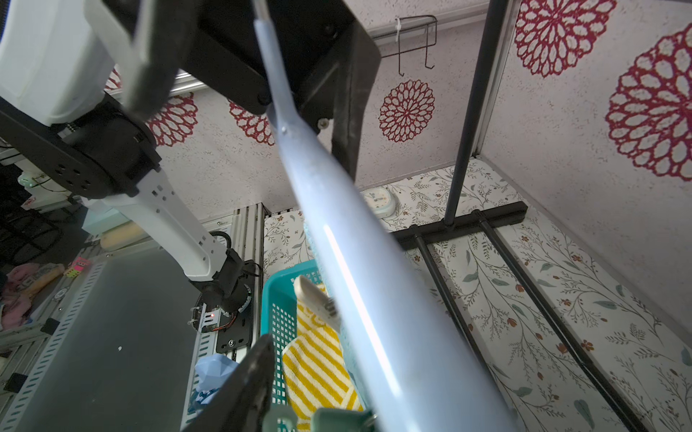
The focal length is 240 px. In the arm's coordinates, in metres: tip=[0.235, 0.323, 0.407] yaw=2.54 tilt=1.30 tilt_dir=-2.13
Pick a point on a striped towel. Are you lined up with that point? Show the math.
Striped towel: pixel (315, 375)
Going straight down, the gripper lands at: (344, 349)
Offset right in the picture ≈ -0.092 m
Offset up in the picture ≈ 0.083 m, ignoring height (the point only appears below the landing spot because of the viewpoint)
Picture right, in the arm's axes = (cos(yaw), sin(yaw)) = (cos(2.54), sin(2.54)) = (-0.824, 0.566)
Picture up, in the arm's axes = (-sin(yaw), cos(yaw)) = (-0.566, -0.824)
Move = offset right × picture right + offset up × picture up = -0.092 × (-0.824, 0.566) + 0.083 × (-0.566, -0.824) = (0.029, -0.120) m
New position = tip + move = (0.235, 0.323) + (0.029, -0.120) = (0.264, 0.203) m
Length of the move = √(0.029² + (-0.120)²) = 0.123 m
Lined up (within 0.02 m)? 0.123 ≥ 0.02, so no
